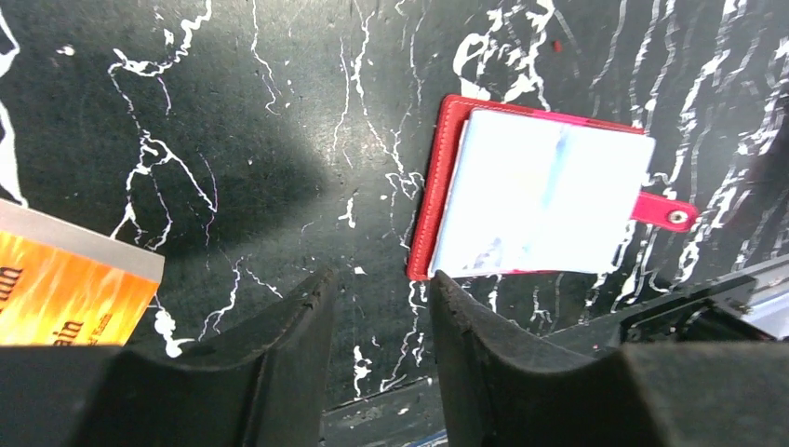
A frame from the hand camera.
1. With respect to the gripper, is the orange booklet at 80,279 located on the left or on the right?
Left.
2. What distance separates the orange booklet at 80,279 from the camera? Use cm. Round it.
~14cm.
